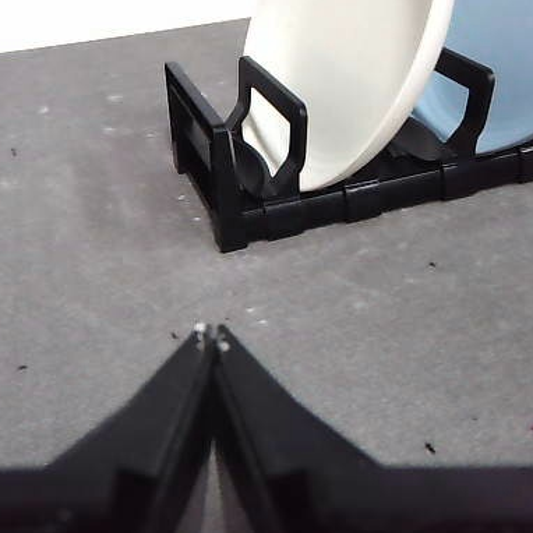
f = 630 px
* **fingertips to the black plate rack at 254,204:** 24.6 cm
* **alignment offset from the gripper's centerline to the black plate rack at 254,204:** 2.6 cm right / 5.1 cm down
